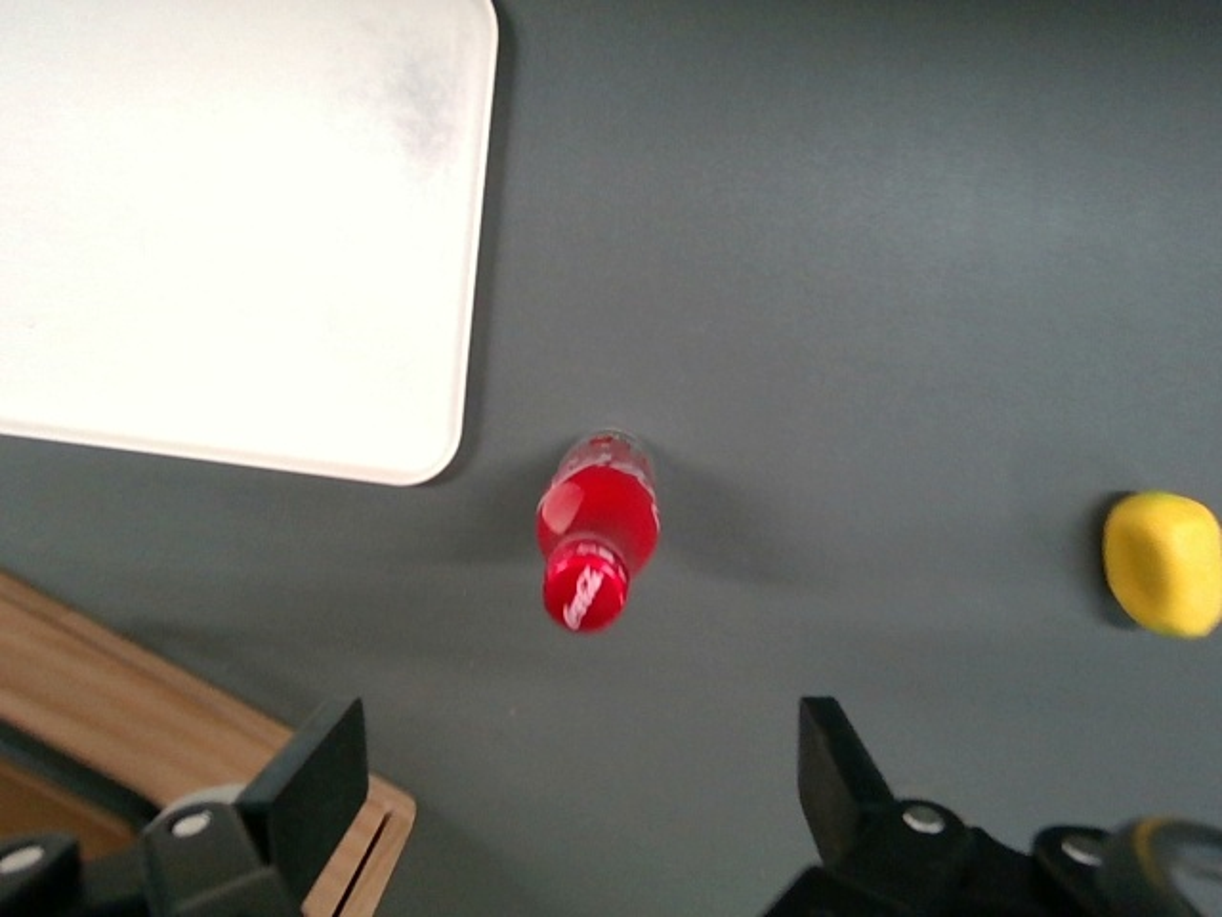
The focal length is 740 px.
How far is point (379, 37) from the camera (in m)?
0.373
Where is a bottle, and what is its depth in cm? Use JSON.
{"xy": [596, 520], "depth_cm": 27.0}
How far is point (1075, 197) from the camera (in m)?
0.387
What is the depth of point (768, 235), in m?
0.391
